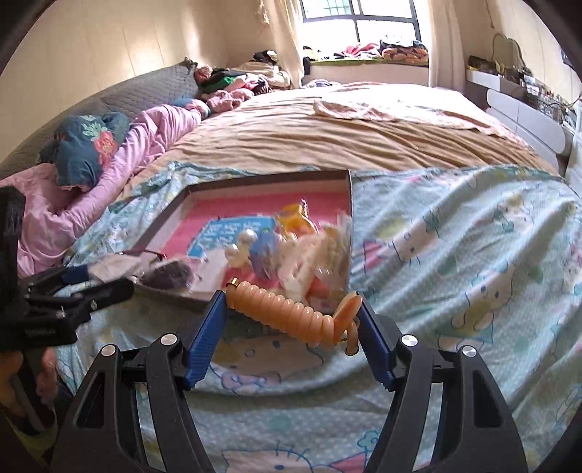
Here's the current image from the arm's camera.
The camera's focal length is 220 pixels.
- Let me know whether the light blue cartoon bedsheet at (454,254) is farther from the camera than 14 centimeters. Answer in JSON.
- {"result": true}
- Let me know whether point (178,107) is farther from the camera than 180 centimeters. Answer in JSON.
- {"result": false}
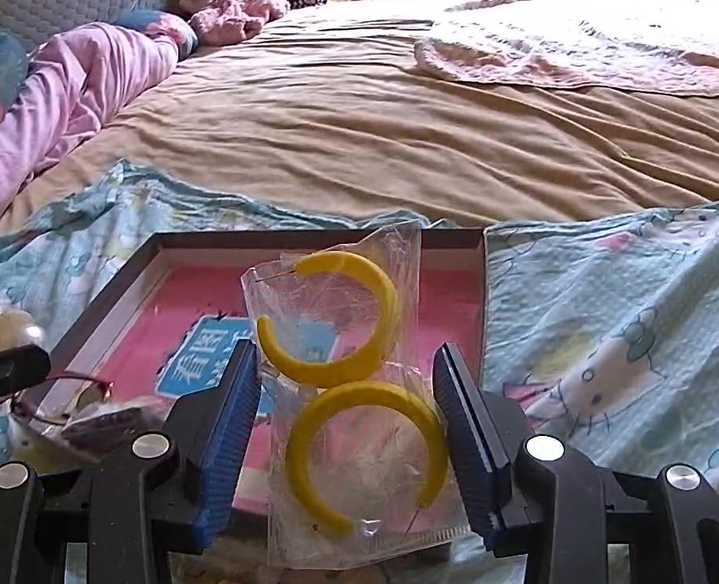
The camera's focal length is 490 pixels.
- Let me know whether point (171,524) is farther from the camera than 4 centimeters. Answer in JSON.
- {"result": true}
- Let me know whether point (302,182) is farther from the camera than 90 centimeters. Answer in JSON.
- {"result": false}
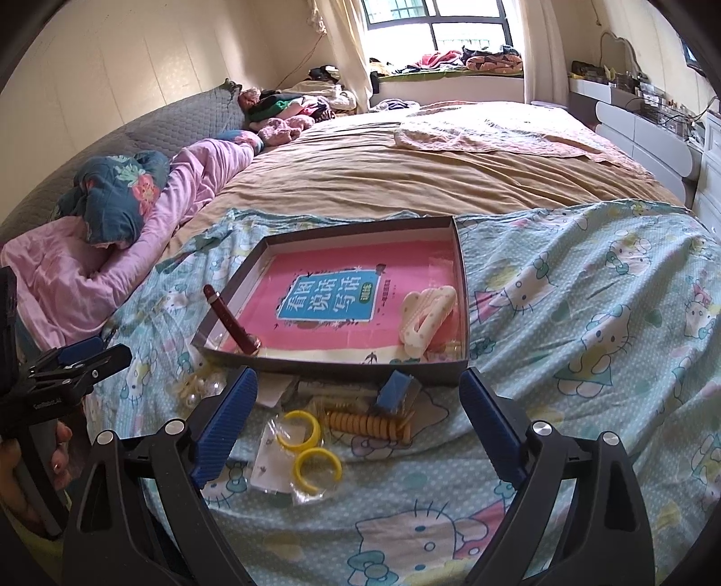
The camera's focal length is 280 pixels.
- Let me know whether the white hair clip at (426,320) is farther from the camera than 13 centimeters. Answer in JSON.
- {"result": true}
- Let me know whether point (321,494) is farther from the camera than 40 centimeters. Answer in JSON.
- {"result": false}
